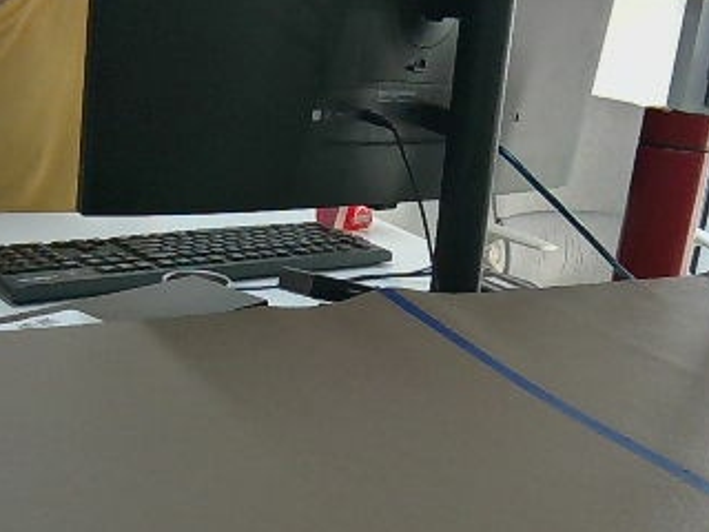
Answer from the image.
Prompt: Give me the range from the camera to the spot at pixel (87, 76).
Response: 65.4 cm.

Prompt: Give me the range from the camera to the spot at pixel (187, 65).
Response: 68.8 cm.

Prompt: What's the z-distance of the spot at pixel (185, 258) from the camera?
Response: 104.1 cm.

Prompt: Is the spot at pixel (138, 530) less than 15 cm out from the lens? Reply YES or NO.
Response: NO.

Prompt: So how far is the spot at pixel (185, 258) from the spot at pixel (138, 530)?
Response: 68.6 cm.

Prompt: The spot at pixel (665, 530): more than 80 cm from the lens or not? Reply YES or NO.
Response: NO.

